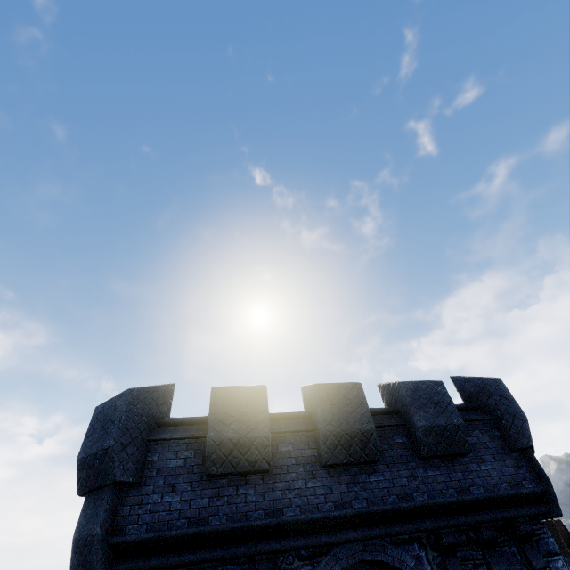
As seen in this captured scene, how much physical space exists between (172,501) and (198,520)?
631 millimetres

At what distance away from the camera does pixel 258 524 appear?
562 cm

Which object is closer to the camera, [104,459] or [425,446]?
[104,459]

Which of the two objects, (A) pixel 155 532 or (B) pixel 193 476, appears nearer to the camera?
(A) pixel 155 532

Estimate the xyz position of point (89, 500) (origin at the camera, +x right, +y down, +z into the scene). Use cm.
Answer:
(-392, 433, 572)

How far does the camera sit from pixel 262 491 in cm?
605

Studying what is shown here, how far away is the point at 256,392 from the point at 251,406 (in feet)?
1.21

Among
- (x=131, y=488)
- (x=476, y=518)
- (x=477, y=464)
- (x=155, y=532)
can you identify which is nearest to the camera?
(x=155, y=532)

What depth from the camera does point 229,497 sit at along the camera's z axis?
5891mm

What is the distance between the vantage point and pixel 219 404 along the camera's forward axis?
6660mm

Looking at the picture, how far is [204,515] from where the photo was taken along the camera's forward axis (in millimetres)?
5633

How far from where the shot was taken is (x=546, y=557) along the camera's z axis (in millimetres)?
6422

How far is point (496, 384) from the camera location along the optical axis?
8.41 m

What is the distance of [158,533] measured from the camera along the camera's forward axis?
5.30 m

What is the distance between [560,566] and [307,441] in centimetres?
613

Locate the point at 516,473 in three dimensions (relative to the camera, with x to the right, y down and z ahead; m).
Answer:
(5.79, 4.72, 7.14)

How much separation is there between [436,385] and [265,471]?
517 centimetres

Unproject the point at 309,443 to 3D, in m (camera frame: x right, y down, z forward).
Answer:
(0.59, 3.81, 6.87)

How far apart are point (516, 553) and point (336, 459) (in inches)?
178

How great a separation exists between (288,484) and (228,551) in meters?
1.56

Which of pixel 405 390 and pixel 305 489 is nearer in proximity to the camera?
pixel 305 489

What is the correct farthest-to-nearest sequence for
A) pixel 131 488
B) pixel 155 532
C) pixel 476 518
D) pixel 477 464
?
pixel 477 464 > pixel 476 518 > pixel 131 488 > pixel 155 532

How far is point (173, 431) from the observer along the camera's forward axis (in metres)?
6.56
